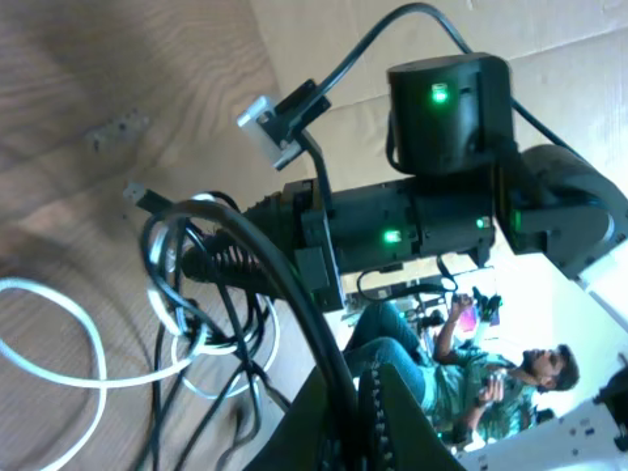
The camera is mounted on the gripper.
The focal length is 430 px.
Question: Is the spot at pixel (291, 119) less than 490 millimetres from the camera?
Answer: Yes.

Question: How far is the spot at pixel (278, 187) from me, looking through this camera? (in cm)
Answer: Approximately 69.3 centimetres.

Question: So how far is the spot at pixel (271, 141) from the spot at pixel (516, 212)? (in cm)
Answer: Approximately 14.9 centimetres.

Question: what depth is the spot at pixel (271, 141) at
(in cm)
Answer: Approximately 25.8 centimetres.

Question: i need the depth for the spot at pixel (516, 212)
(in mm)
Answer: Approximately 233 millimetres.

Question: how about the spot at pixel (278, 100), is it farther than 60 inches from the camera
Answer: No.

